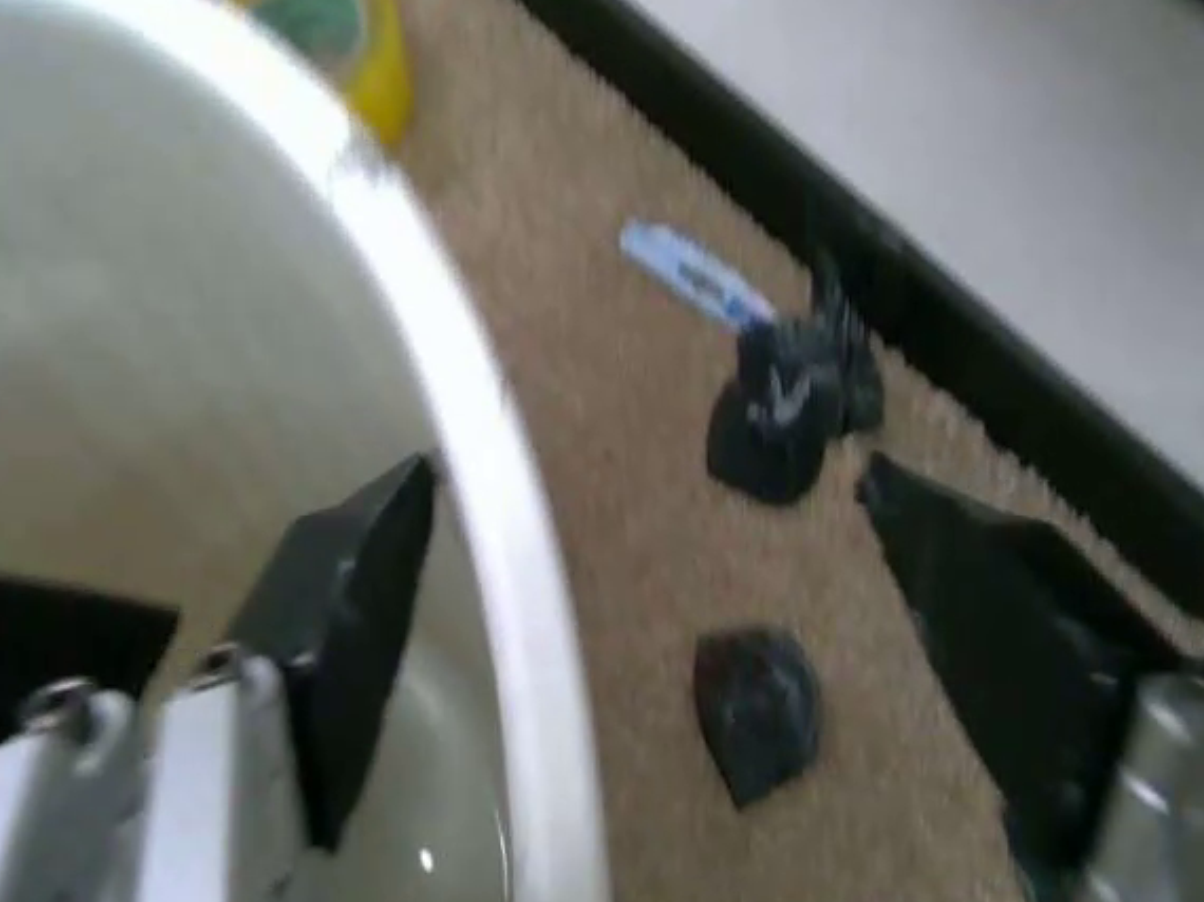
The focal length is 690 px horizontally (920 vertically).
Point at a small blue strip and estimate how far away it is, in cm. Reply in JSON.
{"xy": [695, 286], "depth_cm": 40.2}
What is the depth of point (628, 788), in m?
0.33
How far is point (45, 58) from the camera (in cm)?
12.4
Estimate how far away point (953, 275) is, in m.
0.34
